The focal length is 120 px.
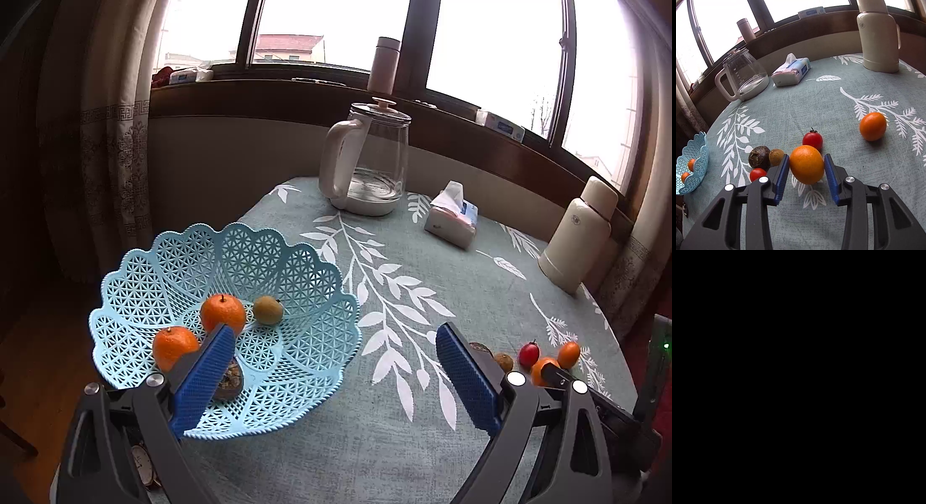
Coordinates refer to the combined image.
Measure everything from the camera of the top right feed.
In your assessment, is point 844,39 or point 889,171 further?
point 844,39

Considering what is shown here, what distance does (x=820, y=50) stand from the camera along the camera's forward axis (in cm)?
49.0

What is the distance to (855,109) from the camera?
0.20m

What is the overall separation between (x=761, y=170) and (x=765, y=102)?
0.21 m

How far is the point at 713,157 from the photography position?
0.815ft

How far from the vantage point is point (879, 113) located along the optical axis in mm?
133

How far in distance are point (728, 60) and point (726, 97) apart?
0.14 m

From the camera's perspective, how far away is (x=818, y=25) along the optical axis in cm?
40.5

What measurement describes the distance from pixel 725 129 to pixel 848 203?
0.37 meters

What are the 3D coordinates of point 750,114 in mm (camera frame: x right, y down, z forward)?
(-146, -31, 318)

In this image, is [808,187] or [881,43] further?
[881,43]

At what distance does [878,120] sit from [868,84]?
0.14 m

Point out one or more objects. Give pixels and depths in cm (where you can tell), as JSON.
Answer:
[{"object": "tissue pack", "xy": [791, 71], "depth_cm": 33.1}, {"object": "small brown fruit", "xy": [775, 157], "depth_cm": 16.0}, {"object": "cream thermos", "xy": [879, 38], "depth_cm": 19.7}, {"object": "dark wrinkled fruit", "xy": [759, 156], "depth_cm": 17.1}, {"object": "glass kettle", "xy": [743, 74]}, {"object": "smaller orange", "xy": [873, 129], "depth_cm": 12.9}]

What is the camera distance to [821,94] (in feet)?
0.84

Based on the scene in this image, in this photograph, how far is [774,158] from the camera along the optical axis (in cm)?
16.0

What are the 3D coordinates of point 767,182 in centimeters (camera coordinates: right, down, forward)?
(-2.4, 4.0, 7.3)

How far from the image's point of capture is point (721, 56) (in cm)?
63.7

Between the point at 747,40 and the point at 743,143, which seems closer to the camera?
the point at 743,143
